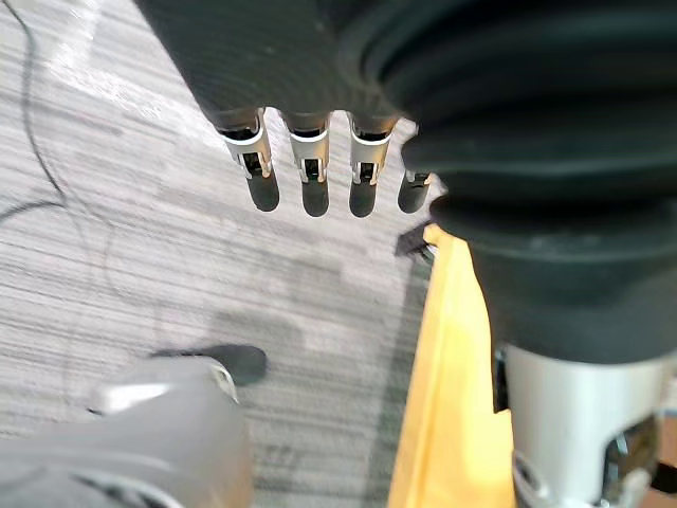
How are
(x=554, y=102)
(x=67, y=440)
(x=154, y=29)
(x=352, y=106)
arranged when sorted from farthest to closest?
(x=67, y=440) > (x=352, y=106) > (x=154, y=29) > (x=554, y=102)

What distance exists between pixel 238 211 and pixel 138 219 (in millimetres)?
150

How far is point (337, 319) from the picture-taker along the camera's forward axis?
1.881 ft

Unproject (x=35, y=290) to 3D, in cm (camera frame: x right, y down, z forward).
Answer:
(-43.8, 3.8, 44.8)

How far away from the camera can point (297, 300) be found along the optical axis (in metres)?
0.557

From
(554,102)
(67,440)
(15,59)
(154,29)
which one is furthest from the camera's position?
(15,59)

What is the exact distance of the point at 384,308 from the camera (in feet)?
1.985

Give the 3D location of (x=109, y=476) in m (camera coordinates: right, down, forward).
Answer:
(-0.071, 0.064, 0.095)

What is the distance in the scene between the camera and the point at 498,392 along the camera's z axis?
0.072m

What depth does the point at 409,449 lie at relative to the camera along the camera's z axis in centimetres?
41.5

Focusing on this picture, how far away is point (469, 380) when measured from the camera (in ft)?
1.383

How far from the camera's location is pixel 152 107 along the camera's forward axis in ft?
1.762

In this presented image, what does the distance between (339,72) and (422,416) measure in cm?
42.4

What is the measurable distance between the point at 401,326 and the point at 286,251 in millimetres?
258

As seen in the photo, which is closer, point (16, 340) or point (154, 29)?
point (154, 29)

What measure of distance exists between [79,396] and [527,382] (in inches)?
22.88

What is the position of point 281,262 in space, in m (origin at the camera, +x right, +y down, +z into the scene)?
(-0.115, -0.001, 0.560)

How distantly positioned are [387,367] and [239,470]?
44.3cm

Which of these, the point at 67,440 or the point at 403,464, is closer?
the point at 67,440

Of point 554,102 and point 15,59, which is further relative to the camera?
point 15,59

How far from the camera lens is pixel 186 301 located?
0.504m

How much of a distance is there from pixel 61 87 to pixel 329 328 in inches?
22.60

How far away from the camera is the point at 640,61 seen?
1.56 inches
